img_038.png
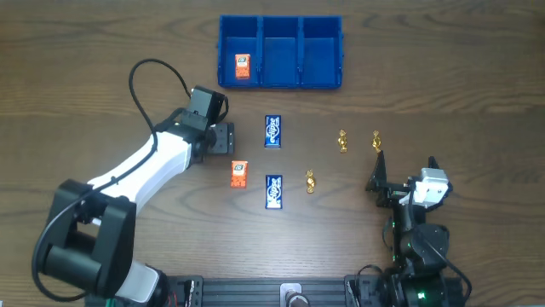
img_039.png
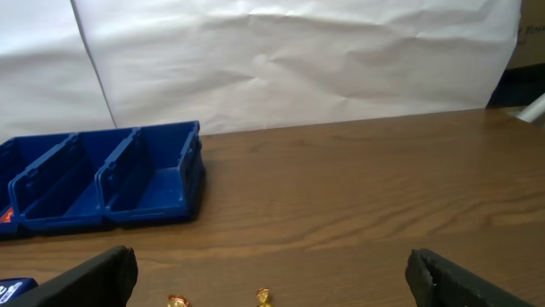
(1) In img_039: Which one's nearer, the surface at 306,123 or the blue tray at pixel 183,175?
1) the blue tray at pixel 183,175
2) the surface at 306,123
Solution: 1) the blue tray at pixel 183,175
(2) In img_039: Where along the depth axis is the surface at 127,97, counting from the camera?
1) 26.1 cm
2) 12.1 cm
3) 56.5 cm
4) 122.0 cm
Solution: 3) 56.5 cm
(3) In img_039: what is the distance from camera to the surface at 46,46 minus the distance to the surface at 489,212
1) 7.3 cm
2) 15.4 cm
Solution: 2) 15.4 cm
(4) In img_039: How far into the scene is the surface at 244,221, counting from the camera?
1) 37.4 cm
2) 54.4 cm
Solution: 1) 37.4 cm
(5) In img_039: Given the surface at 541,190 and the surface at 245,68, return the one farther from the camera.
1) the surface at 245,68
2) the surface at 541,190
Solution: 1) the surface at 245,68
